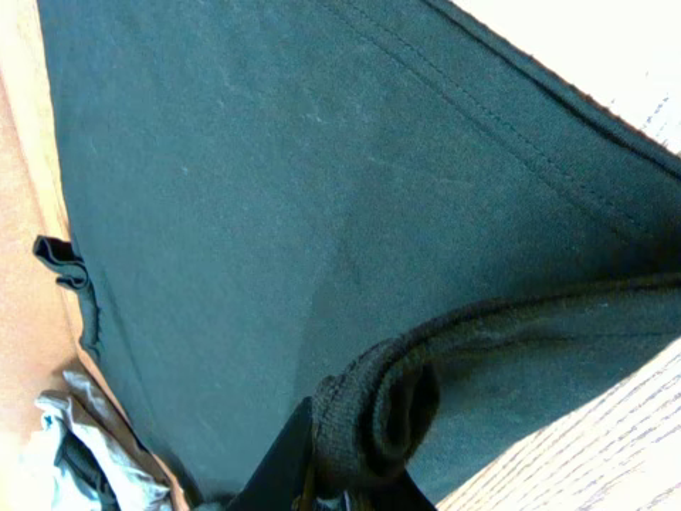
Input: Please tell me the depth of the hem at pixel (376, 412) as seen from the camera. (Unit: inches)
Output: 3.2 inches
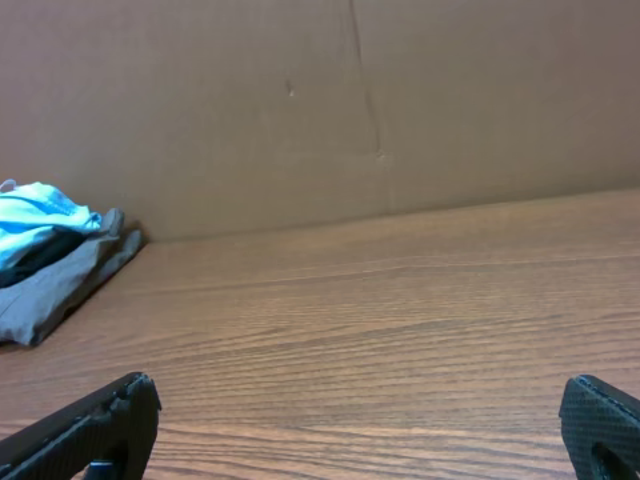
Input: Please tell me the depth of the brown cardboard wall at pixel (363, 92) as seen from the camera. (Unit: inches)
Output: 21.9 inches
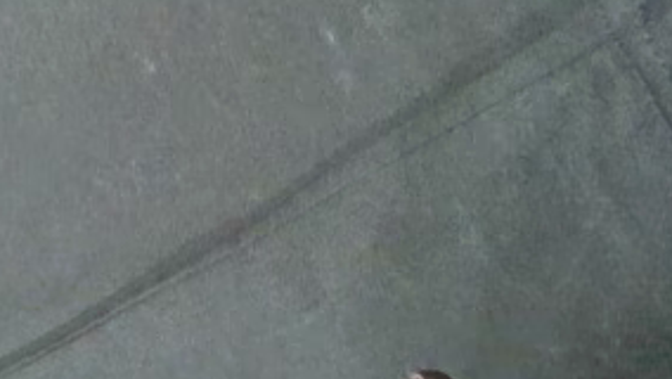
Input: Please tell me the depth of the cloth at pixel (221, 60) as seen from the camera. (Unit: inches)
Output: 8.7 inches
